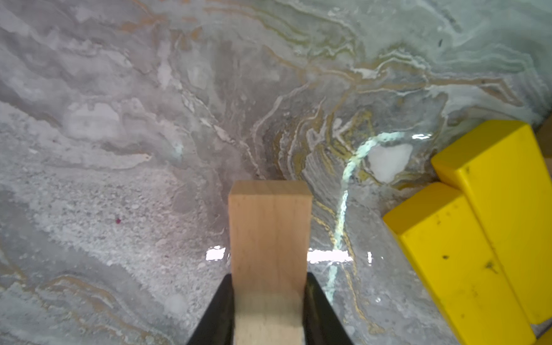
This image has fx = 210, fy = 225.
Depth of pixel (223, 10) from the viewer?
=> Approximately 77 millimetres.
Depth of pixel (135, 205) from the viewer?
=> Approximately 97 millimetres.
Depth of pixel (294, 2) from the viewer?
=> Approximately 78 millimetres.
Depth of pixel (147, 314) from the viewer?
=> Approximately 113 millimetres.
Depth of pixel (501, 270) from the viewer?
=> Approximately 99 millimetres.
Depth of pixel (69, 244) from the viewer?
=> Approximately 100 millimetres.
